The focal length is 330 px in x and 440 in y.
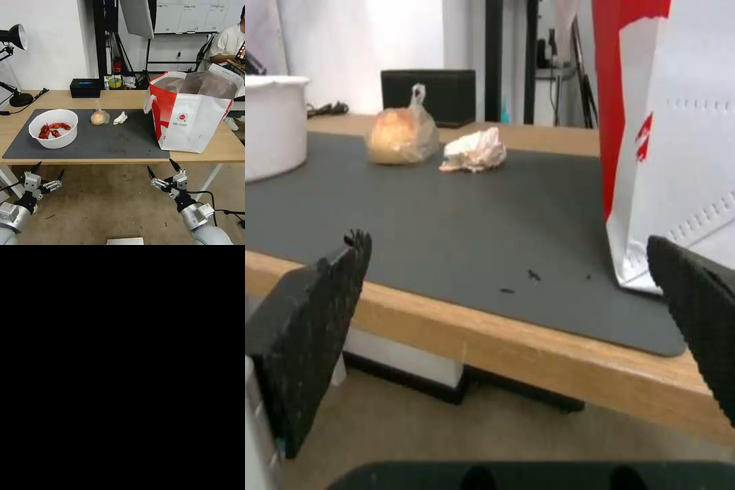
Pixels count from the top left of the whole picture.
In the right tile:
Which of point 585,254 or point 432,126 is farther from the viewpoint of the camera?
point 432,126

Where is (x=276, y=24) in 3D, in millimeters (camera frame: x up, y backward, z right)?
(490, -958, -631)

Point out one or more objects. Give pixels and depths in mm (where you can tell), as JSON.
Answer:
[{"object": "crumpled white tissue", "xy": [473, 151], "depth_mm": 465}, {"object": "black rectangular box", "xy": [428, 96]}, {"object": "white-and-red takeout bag", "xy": [720, 136], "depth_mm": 190}, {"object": "bagged round bun", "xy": [400, 135], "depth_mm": 479}]

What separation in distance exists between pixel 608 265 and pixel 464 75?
0.61 meters

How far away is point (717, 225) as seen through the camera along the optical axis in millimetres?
200

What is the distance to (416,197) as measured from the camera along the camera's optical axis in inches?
15.37

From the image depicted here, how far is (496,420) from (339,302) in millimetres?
1100

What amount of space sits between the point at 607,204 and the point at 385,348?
1.15m

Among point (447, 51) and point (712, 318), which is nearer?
point (712, 318)

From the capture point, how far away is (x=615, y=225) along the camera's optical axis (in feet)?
0.81

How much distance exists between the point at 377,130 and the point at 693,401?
44.9 centimetres

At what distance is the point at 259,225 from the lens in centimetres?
32.7

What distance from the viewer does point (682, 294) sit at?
10.4cm

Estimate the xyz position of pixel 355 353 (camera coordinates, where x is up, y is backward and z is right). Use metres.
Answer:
(-0.322, -1.302, -0.538)

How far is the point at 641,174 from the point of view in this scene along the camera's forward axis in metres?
0.22

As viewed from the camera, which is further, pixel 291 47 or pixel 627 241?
pixel 291 47

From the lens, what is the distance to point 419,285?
0.823 feet

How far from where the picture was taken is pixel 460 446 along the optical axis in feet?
3.38
